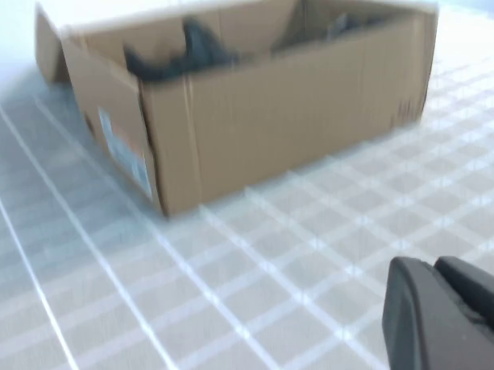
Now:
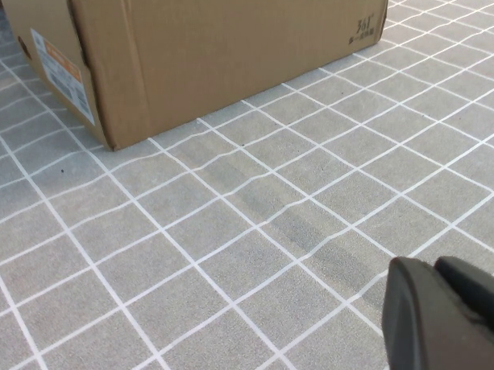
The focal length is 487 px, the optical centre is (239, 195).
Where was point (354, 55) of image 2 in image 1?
[395, 128]
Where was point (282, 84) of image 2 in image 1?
[326, 156]
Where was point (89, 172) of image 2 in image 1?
[144, 235]
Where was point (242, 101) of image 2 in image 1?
[288, 171]
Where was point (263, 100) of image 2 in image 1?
[307, 170]
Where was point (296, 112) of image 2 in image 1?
[339, 182]
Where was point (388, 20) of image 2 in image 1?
[428, 99]
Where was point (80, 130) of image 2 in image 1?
[136, 196]
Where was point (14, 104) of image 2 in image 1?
[78, 171]
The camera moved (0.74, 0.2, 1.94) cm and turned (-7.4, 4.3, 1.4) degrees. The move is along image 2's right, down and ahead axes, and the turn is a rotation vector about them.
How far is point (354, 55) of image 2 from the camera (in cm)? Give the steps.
Match in image 1: (395, 128)
Lens distortion: small
Corrected for the turn = (395, 128) rotated by (7.4, -4.3, -1.4) degrees = (357, 61)
Disparity in y = 61 - 55 = 6 px, too small to triangulate
Estimated depth ≈ 50.0 cm
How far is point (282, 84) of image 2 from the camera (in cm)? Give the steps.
Match in image 1: (326, 156)
Lens distortion: small
Corrected for the turn = (326, 156) rotated by (7.4, -4.3, -1.4) degrees = (288, 91)
Disparity in y = 91 - 84 = 7 px, too small to triangulate
Estimated depth ≈ 46.1 cm
